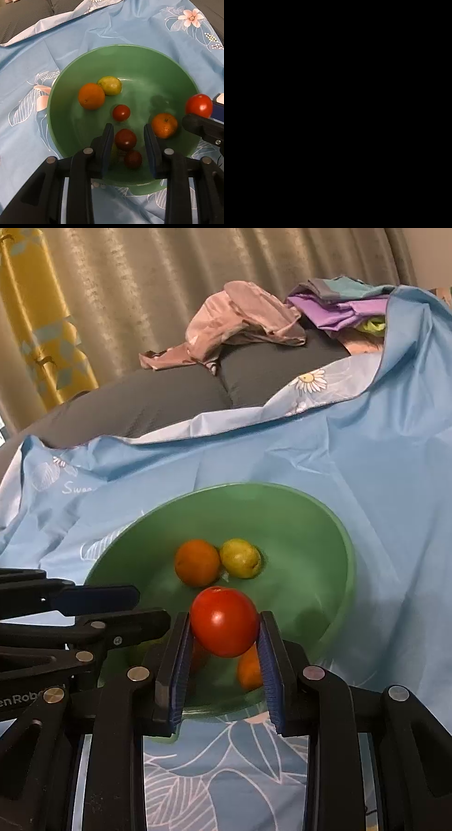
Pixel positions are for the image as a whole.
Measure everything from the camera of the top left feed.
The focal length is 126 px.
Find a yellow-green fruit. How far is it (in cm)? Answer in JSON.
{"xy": [110, 85], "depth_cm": 21.4}
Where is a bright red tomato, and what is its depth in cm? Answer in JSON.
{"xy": [198, 105], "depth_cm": 9.9}
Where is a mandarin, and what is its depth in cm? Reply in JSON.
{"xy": [164, 125], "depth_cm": 17.6}
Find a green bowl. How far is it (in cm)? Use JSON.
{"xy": [121, 46], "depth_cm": 20.2}
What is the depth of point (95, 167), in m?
0.065
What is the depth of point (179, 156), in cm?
6.9
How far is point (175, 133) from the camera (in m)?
0.178
